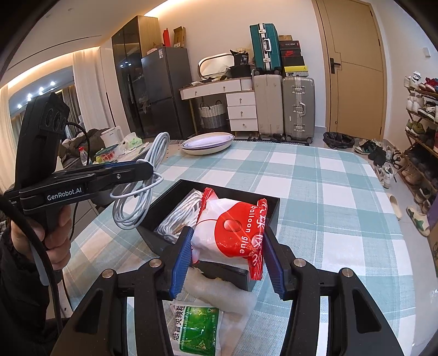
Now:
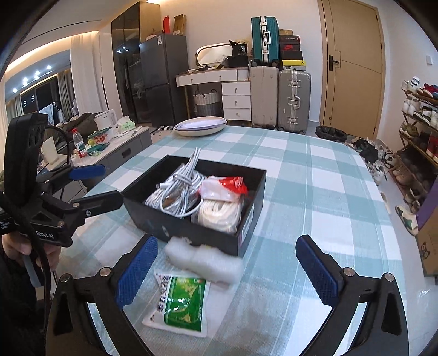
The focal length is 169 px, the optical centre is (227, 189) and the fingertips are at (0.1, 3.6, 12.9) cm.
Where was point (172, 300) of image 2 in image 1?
[186, 329]
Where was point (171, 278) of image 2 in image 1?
[185, 308]
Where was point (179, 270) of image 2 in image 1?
[194, 298]
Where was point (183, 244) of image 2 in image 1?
[197, 275]
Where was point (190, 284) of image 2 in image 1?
[204, 314]
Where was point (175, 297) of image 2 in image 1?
[190, 326]
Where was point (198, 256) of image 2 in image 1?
[211, 288]
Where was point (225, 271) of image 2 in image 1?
[237, 303]
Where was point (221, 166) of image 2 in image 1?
[232, 192]
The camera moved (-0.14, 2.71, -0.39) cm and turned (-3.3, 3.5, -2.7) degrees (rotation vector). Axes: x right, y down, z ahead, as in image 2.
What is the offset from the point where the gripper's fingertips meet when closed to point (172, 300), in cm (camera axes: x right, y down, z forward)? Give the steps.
Same point in image 1: (186, 329)
Lens distortion: too large to triangulate
Estimated depth ≈ 14.6 cm
Right of the camera ≈ -6.0 cm
Down from the camera ≈ 11.9 cm
Offset = (right, down, depth) - fingertips = (-6.0, 11.9, 14.6) - (0.1, 3.6, 12.9) = (-6.1, 8.3, 1.7) cm
Would closing now pinch that exact spot? no
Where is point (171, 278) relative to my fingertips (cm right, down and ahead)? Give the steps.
Same point in image 1: (185, 308)
Lens distortion: too large to triangulate
Estimated depth ≈ 17.2 cm
Right of the camera ≈ -6.6 cm
Down from the camera ≈ 10.5 cm
Offset = (right, down, depth) - fingertips = (-6.6, 10.5, 17.2) - (0.1, 3.6, 12.9) = (-6.7, 6.9, 4.3) cm
Would closing now pinch that exact spot? no
